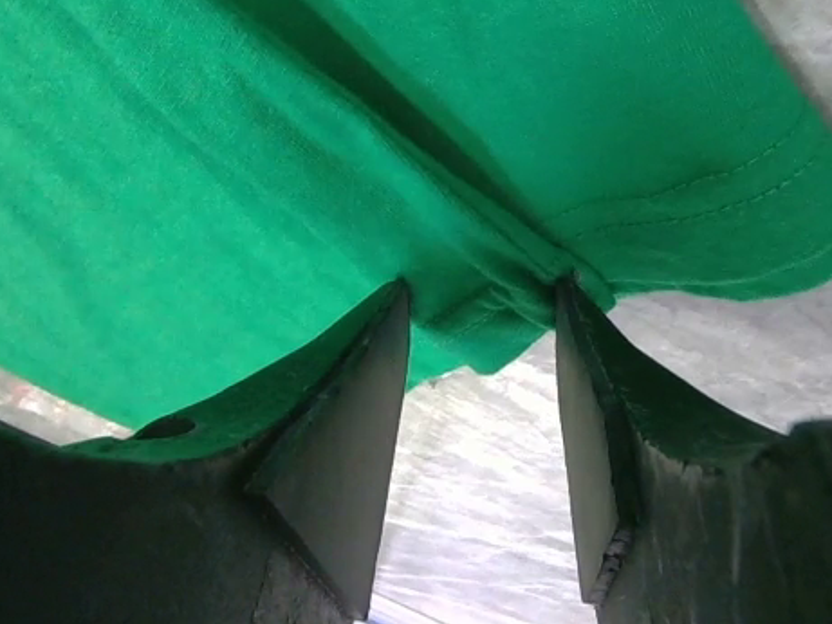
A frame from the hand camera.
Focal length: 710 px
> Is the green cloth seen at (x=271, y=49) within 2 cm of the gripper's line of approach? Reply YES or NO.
NO.
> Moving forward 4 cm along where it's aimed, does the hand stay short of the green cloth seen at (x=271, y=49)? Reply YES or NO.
NO.
